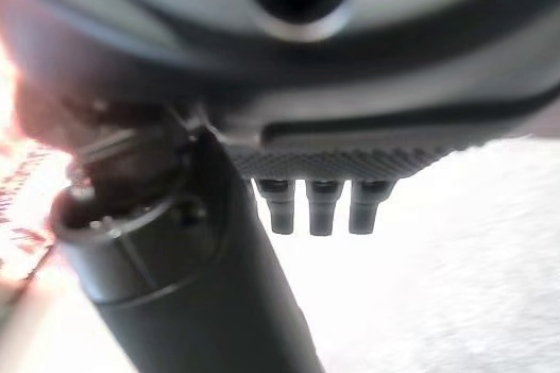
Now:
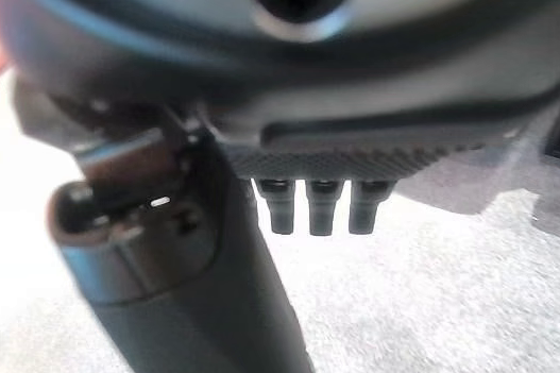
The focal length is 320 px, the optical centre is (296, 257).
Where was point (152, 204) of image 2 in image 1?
moved
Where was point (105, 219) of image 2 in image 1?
on the gripper
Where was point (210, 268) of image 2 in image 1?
on the gripper
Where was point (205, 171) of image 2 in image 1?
on the gripper
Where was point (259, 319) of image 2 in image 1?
on the gripper
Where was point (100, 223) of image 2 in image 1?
on the gripper
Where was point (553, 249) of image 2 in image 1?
out of view
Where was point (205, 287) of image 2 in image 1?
on the gripper
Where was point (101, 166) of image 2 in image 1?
on the gripper
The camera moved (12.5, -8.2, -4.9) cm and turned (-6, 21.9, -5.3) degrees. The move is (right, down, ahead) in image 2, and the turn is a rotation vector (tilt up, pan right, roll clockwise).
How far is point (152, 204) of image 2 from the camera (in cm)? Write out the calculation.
Match in image 1: it moved, so can't triangulate
Depth ≈ 6.2 cm
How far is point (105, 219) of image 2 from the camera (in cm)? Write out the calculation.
Match in image 1: it moves with the camera, so can't triangulate
Depth ≈ 6.2 cm
